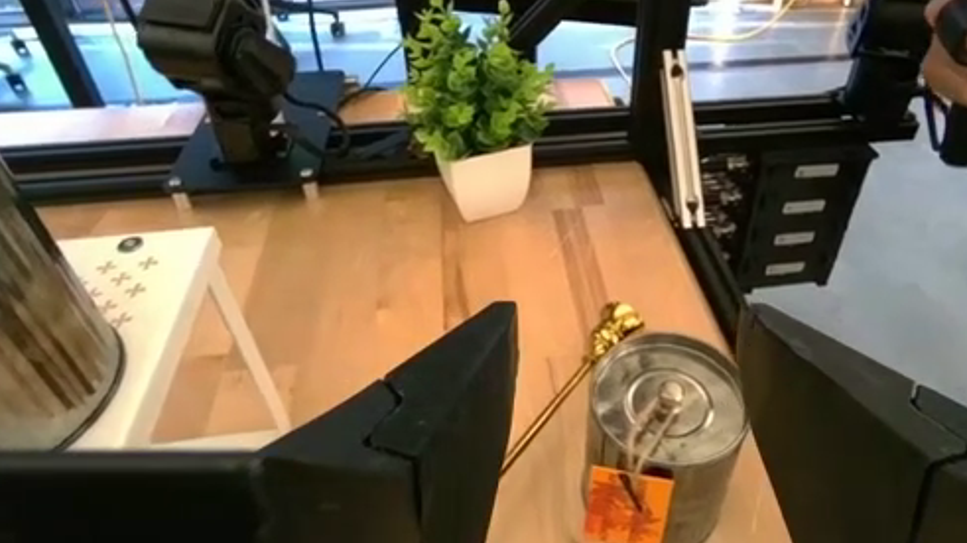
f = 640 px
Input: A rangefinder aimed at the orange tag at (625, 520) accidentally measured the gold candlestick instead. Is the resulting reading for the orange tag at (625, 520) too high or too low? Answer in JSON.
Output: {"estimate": "too high"}
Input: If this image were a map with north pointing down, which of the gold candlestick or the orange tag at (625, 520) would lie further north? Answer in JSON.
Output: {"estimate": "the orange tag"}
